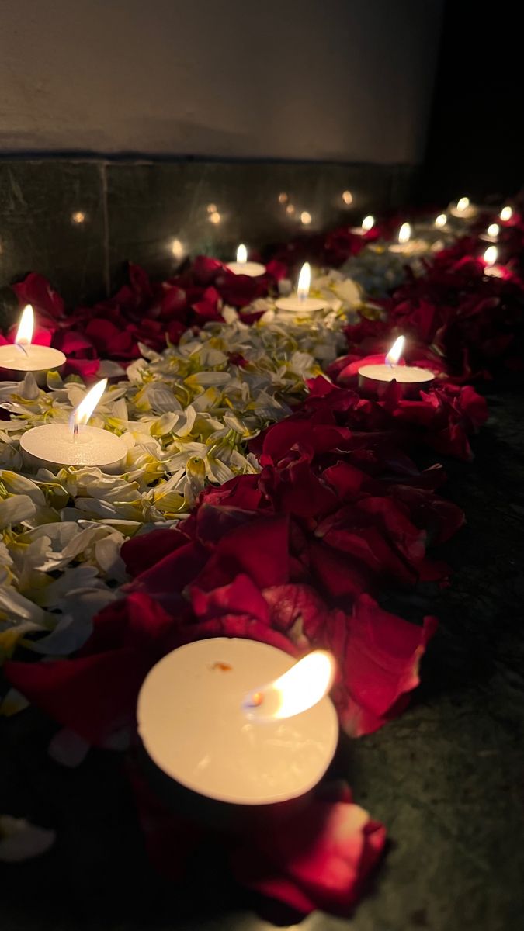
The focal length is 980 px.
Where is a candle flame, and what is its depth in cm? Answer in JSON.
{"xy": [293, 689], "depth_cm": 18.6}
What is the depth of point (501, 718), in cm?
21.0
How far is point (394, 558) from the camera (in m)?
0.247
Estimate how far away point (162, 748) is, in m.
0.176
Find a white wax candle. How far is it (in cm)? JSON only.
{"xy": [225, 728], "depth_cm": 18.3}
